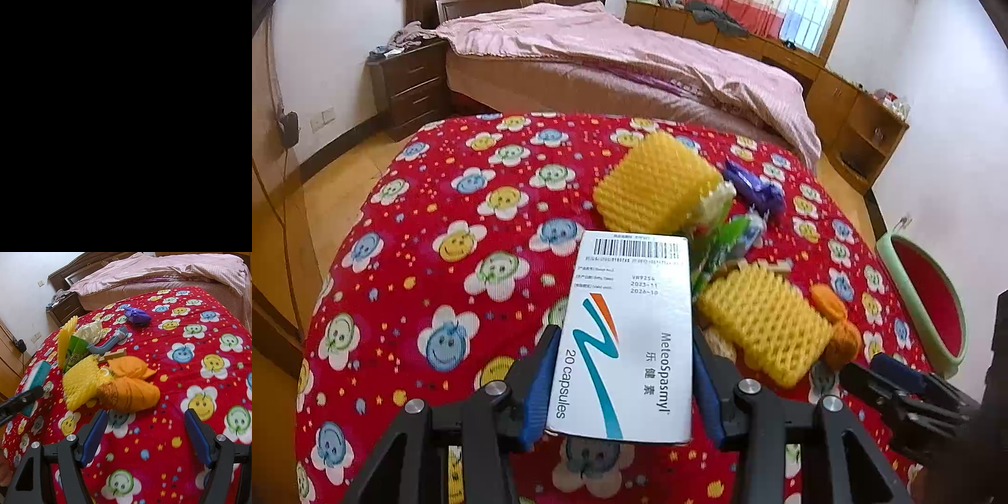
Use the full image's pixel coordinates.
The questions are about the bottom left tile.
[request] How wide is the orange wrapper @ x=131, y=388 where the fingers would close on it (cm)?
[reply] 3.4 cm
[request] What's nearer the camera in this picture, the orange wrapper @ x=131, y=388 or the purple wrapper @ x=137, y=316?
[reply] the orange wrapper
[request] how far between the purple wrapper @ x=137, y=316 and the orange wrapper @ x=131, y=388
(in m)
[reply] 0.146 m
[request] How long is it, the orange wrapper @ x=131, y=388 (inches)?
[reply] 2.4 in
